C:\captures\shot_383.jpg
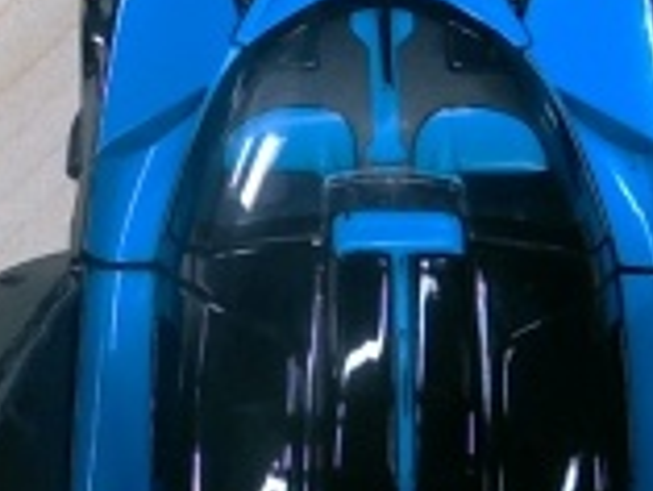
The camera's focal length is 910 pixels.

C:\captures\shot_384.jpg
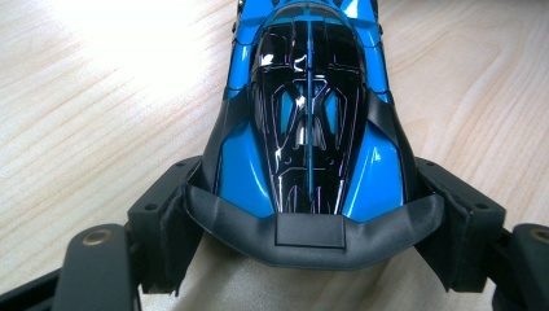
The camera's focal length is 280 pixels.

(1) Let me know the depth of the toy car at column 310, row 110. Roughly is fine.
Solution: 79 millimetres.
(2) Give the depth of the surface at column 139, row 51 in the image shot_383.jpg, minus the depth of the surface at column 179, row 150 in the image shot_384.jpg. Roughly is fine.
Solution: -33 millimetres.
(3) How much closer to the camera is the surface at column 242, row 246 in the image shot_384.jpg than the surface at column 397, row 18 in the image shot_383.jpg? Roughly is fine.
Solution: 27 millimetres.
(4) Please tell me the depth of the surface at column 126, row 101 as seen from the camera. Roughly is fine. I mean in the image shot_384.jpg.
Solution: 134 millimetres.
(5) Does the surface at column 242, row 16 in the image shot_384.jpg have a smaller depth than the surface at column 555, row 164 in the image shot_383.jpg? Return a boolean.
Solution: False
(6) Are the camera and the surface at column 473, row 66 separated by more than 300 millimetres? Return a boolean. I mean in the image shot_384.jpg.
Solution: False
